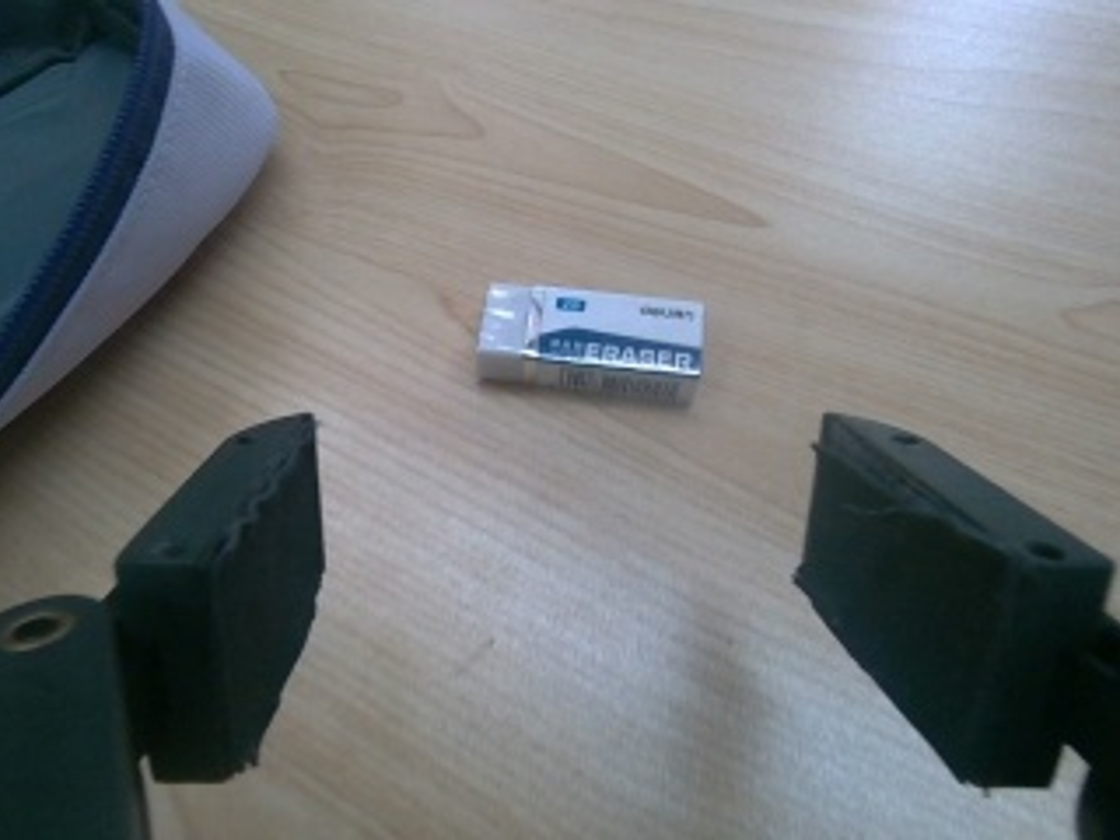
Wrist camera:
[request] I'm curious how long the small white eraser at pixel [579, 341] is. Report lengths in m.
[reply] About 0.04 metres, I think.
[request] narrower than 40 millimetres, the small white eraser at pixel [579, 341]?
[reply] yes
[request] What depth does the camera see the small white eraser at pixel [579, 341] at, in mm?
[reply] I'd estimate 146 millimetres.
